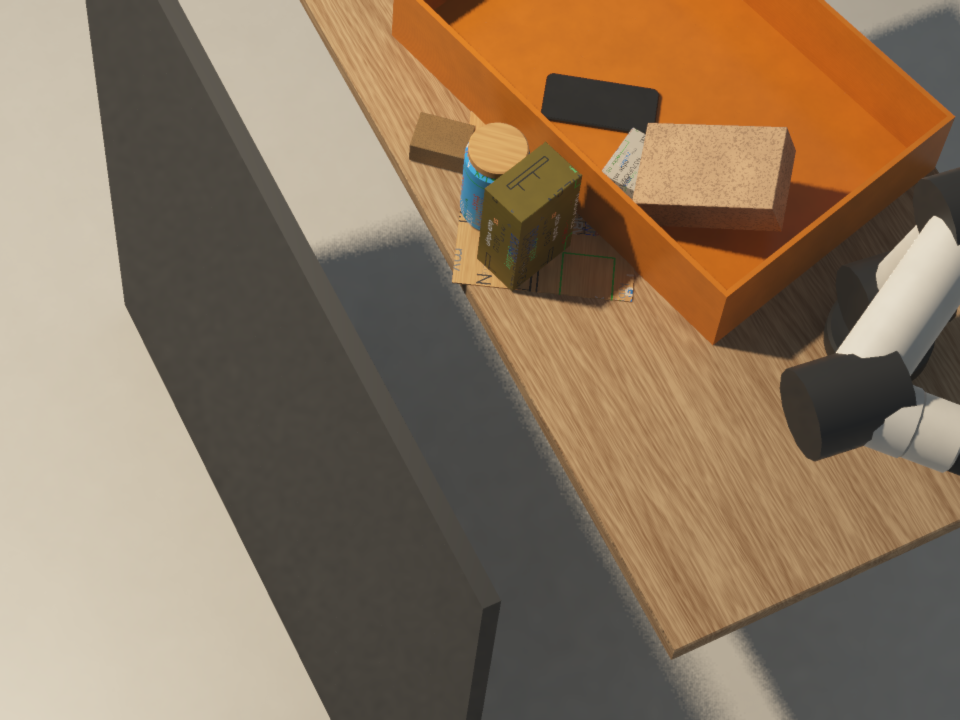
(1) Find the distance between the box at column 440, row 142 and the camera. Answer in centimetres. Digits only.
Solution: 323
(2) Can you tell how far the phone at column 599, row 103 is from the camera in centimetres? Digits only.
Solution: 331
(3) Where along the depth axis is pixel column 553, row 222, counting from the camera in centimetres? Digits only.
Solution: 311
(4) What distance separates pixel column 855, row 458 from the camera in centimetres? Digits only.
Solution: 310
